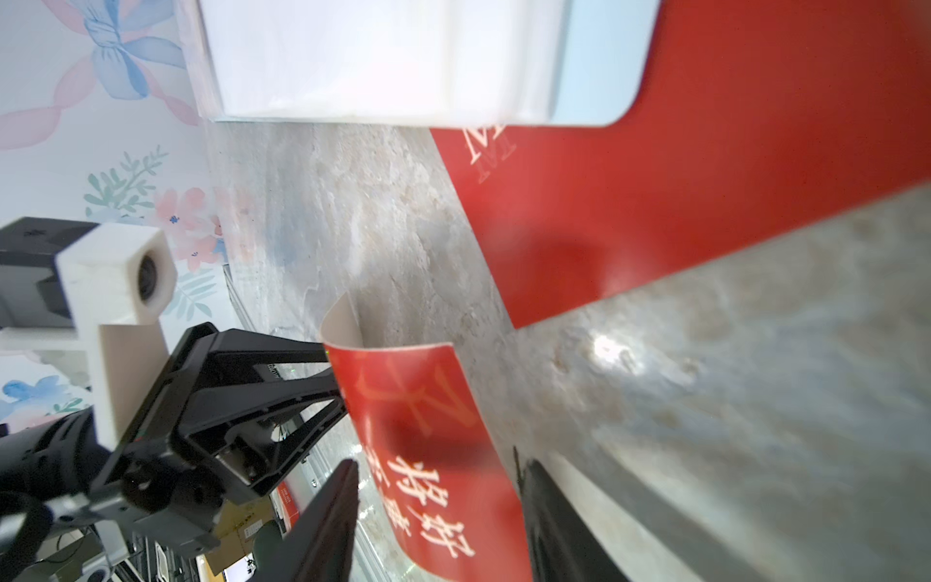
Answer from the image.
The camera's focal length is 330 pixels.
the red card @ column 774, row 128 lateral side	right
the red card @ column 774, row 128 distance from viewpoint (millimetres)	52
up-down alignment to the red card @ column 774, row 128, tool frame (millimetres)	up 86
